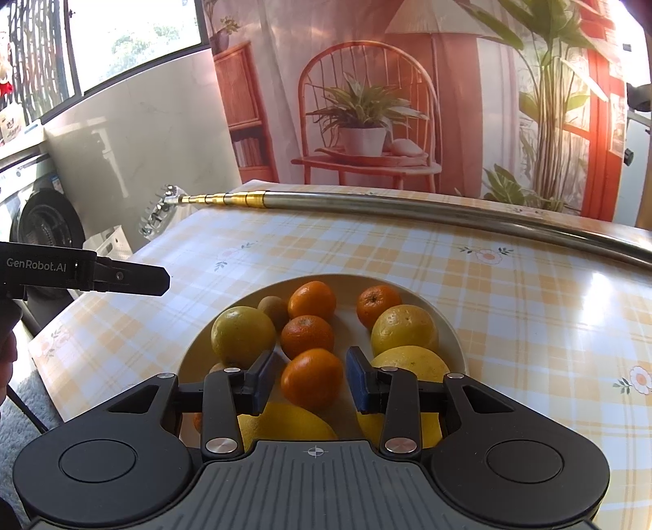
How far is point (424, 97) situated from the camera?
2.006 feet

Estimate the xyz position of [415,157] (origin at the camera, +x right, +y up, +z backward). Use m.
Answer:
(0.275, 0.336, -0.726)

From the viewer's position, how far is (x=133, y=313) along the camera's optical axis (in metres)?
0.319

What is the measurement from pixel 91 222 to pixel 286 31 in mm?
1250

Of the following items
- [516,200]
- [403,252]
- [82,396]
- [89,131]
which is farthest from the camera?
[89,131]

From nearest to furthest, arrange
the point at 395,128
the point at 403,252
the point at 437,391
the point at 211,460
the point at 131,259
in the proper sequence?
the point at 211,460 < the point at 437,391 < the point at 403,252 < the point at 131,259 < the point at 395,128

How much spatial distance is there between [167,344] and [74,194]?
1439 millimetres

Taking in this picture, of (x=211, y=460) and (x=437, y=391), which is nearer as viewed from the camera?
(x=211, y=460)

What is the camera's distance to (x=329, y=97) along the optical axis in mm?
738

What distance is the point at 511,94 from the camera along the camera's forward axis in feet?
1.579

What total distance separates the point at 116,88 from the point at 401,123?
48.13 inches

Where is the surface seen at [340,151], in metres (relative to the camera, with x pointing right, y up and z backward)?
(0.085, 0.390, -0.835)

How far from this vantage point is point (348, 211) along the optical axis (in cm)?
43.0

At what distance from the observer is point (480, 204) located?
1.363ft

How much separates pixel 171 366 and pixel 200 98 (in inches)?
49.31

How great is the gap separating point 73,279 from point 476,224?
399mm

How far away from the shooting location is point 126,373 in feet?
0.796

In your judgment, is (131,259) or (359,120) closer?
(131,259)

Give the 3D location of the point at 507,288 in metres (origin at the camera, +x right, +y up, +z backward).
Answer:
(0.192, -0.003, -0.254)

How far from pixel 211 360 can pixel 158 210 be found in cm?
56.3

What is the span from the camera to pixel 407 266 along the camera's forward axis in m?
0.310

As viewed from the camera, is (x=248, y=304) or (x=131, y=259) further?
(x=131, y=259)

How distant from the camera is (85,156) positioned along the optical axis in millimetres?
1056
